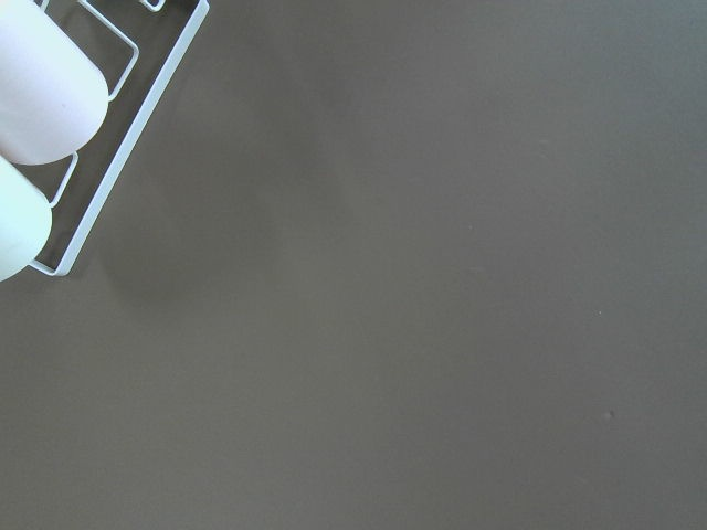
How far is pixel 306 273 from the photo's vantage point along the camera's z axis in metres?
0.365

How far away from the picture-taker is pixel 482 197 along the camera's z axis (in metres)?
0.363

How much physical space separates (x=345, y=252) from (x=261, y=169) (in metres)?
0.085

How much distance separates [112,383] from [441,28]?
1.138ft

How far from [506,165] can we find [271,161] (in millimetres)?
167

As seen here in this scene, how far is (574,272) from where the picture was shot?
35.9cm

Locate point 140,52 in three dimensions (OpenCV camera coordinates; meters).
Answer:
(-0.156, -0.158, 0.375)

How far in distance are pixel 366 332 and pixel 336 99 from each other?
16.8 centimetres

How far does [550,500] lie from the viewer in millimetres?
355

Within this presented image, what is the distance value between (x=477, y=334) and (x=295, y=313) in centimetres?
12.9

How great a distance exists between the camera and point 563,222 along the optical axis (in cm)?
36.0

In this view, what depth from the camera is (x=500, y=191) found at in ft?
1.190

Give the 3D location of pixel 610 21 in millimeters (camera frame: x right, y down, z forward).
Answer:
(182, -176, 364)

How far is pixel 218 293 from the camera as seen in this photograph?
1.204 ft

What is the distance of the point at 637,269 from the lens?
358mm

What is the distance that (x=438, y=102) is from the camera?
36.6cm

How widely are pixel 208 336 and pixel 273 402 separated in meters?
0.066

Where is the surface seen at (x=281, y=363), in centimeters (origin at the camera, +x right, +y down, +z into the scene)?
(-5.2, 6.8, 36.4)
